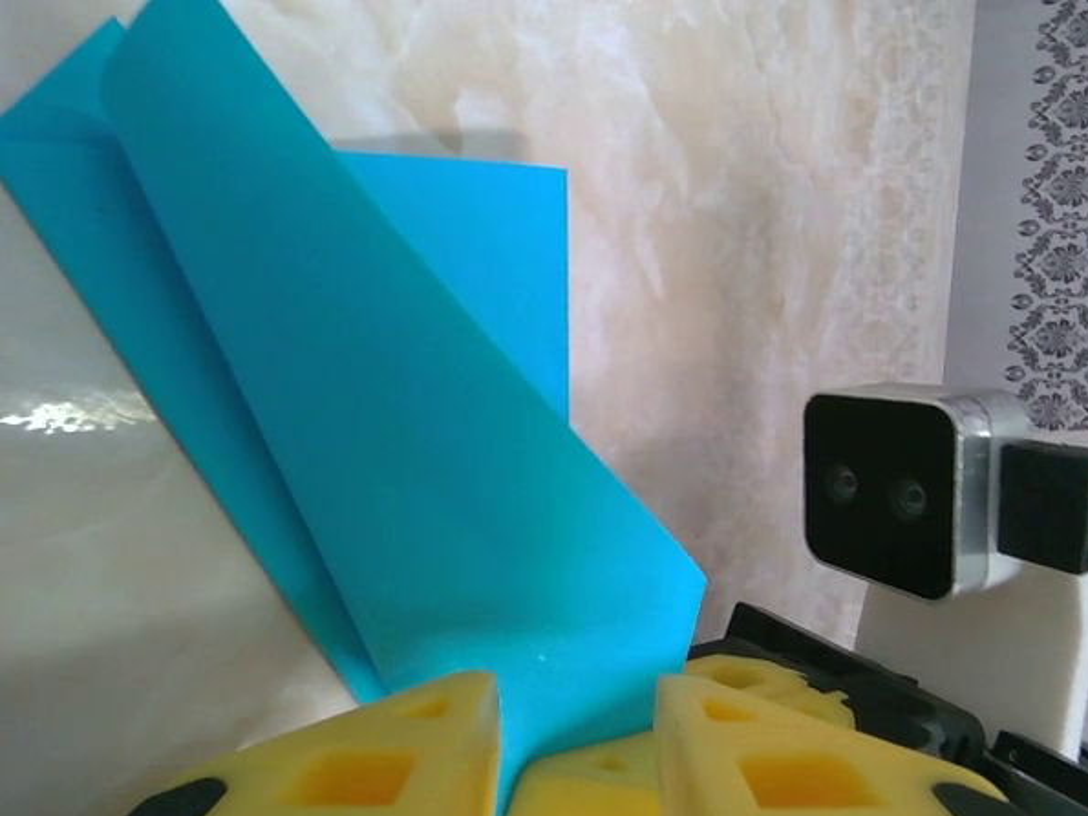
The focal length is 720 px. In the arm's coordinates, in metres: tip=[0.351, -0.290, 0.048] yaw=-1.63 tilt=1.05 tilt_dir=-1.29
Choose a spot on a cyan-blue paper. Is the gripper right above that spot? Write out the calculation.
Cyan-blue paper: pixel (258, 275)
Going straight down, the gripper lands at: (478, 675)
Gap right in the image ≈ -0.025 m
Gap up in the image ≈ 0.055 m
Image right, in the arm's axes = (cos(yaw), sin(yaw)) = (cos(-1.63), sin(-1.63)) = (-0.059, -0.998)
Image up, in the arm's axes = (-sin(yaw), cos(yaw)) = (0.998, -0.059)
Move = gap right * image right + gap up * image up = -0.025 * (-0.059, -0.998) + 0.055 * (0.998, -0.059) = (0.056, 0.022) m
New position = tip + move = (0.351, -0.290) + (0.056, 0.022) = (0.407, -0.268) m
Distance to move = sqrt(0.056^2 + 0.022^2) = 0.060 m
Lined up (within 0.02 m)? 0.060 >= 0.02, so no
